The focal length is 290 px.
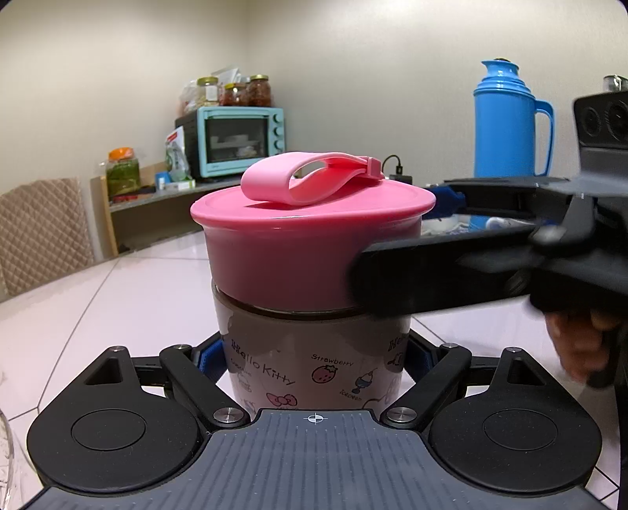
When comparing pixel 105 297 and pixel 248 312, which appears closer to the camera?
pixel 248 312

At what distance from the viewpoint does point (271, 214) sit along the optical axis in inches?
2.99

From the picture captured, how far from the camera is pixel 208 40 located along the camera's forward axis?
1110 mm

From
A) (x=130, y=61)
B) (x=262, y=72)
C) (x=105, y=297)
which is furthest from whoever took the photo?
(x=262, y=72)

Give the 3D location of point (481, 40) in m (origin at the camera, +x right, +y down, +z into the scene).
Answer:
(0.565, -0.744, 0.672)

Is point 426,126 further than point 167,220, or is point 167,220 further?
point 167,220

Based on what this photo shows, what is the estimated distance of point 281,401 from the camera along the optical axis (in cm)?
9.2

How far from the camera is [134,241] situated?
1.070 m

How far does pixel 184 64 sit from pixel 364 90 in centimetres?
85.7

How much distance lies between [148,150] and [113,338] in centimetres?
112.2

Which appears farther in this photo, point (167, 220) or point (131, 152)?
point (167, 220)

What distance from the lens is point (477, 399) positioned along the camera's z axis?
0.202 feet

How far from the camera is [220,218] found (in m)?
0.076

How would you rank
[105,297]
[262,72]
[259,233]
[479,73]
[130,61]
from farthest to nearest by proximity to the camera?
[262,72] > [130,61] > [479,73] > [105,297] > [259,233]

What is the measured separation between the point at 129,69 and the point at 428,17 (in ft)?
4.027

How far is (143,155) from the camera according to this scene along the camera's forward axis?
1.054 meters

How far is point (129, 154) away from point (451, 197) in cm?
117.6

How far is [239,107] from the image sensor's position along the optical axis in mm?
1073

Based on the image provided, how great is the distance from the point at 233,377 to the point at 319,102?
1.272 metres

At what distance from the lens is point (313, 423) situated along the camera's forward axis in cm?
6.0

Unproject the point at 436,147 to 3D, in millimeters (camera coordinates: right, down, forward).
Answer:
(424, -393, 923)

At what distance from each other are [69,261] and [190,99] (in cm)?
81.7

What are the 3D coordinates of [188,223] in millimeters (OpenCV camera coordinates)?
(-583, -163, 1255)
